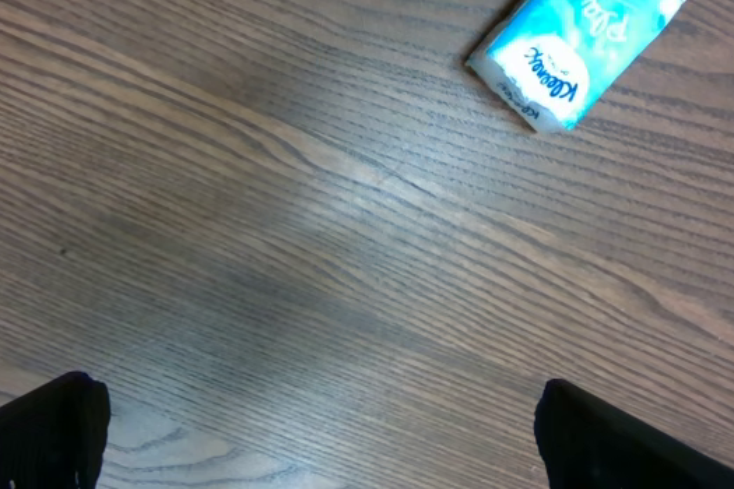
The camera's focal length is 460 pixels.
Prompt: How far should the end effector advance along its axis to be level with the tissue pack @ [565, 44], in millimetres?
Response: 133 millimetres

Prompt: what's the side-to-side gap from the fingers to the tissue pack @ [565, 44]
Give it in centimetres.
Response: right 10.3 centimetres

